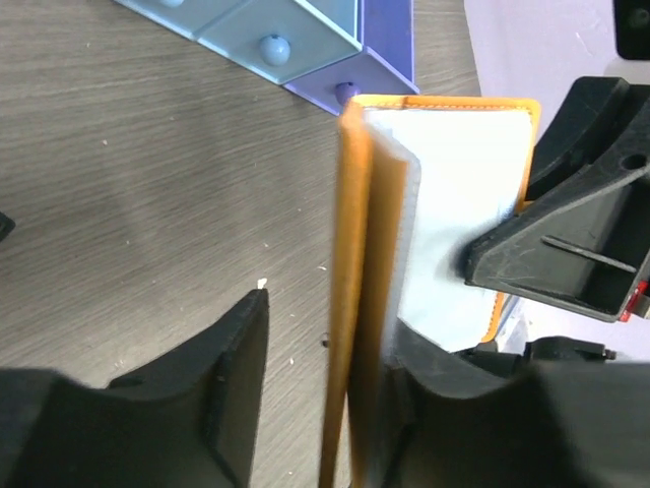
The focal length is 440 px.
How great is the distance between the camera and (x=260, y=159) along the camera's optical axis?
1.013ft

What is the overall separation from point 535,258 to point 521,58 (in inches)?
22.48

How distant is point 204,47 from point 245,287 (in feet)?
0.513

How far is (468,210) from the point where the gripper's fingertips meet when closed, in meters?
0.063

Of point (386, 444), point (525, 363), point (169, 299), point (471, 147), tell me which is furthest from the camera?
point (525, 363)

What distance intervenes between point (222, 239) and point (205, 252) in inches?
0.62

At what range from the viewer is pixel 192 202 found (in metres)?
0.264

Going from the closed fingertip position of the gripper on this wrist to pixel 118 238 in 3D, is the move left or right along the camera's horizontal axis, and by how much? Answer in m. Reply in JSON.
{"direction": "left", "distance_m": 0.103}

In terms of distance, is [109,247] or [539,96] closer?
[109,247]

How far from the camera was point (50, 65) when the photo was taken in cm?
20.8

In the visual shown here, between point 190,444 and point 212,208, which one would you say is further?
point 212,208

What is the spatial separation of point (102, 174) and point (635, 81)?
26.6 cm

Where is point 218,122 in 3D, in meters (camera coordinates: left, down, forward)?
(0.069, -0.079, 0.283)

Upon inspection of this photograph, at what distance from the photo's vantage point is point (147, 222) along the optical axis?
0.790 feet

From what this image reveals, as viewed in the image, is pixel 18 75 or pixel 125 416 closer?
pixel 125 416

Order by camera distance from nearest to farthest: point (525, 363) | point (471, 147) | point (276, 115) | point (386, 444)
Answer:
point (386, 444)
point (471, 147)
point (276, 115)
point (525, 363)

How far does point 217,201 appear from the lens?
10.94 inches

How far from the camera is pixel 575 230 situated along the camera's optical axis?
17.5cm

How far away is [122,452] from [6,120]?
210 mm

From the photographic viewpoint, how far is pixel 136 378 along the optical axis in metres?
0.077

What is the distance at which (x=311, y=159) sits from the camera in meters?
0.351

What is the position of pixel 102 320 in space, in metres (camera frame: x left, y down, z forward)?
(0.112, 0.039, 0.218)

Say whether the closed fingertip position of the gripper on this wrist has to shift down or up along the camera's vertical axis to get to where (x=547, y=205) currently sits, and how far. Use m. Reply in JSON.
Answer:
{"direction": "up", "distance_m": 0.033}

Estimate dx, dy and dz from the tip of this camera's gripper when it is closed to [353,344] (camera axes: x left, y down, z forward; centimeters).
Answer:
(-1.1, 0.1, -6.1)

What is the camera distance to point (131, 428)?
0.137 ft

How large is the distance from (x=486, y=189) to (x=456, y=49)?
52.4 cm

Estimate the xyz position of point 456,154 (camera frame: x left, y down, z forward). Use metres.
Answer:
(-0.042, -0.029, 0.142)
